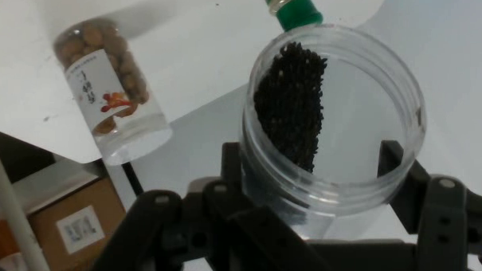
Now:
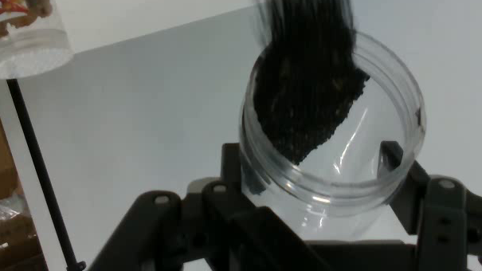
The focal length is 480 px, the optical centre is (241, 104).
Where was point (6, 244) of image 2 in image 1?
out of view
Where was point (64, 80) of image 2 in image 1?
[167, 145]
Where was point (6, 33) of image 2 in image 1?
[115, 125]
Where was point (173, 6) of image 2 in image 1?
[252, 61]
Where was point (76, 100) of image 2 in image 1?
[179, 162]
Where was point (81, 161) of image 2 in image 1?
hidden
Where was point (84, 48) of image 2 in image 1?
[180, 115]
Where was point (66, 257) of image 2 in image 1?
out of view
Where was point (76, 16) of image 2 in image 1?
[169, 90]
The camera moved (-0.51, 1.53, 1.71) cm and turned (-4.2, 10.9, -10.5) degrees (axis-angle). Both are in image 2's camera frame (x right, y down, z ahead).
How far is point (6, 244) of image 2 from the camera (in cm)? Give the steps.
In image 1: out of view, so can't triangulate
Estimated depth ≈ 184.0 cm
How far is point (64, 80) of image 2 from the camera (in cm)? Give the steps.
In image 1: (167, 145)
Lens distortion: small
Corrected for the turn = (167, 145) rotated by (4.2, -10.9, 10.5) degrees = (67, 88)
Parallax in y = 88 − 80 = 8 px, too small to triangulate
Estimated depth ≈ 109.6 cm
